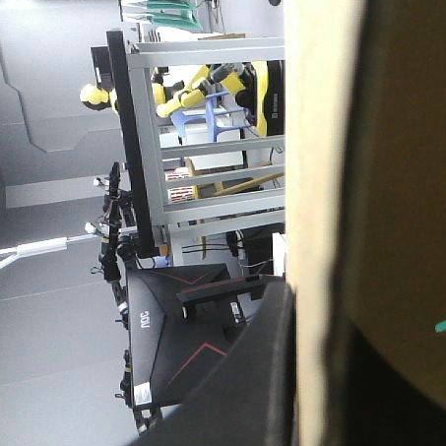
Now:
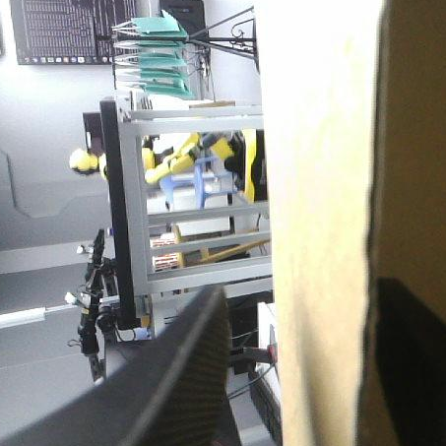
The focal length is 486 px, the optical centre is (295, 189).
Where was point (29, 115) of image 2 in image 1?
[37, 49]
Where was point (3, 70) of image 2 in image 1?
[7, 3]
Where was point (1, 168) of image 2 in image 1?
[13, 104]
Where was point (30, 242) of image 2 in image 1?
[47, 177]
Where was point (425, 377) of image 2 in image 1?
on the gripper
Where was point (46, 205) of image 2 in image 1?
[61, 141]
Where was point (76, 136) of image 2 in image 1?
[85, 71]
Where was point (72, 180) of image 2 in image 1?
[85, 115]
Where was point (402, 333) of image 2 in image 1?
on the gripper
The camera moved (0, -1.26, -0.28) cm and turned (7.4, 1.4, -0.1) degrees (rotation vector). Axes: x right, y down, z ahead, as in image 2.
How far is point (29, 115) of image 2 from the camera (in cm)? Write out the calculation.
In image 1: (37, 49)
Lens distortion: small
Without the rotation = (37, 49) rotated by (-7.4, -1.4, 0.1) degrees = (29, 113)
Shift in y = 113 − 115 = -2 px, too small to triangulate
Estimated depth ≈ 458.6 cm
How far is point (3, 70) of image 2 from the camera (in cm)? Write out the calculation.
In image 1: (7, 3)
Lens distortion: small
Without the rotation = (7, 3) rotated by (-7.4, -1.4, 0.1) degrees = (3, 69)
Shift in y = 69 − 70 = -1 px, too small to triangulate
Estimated depth ≈ 448.0 cm
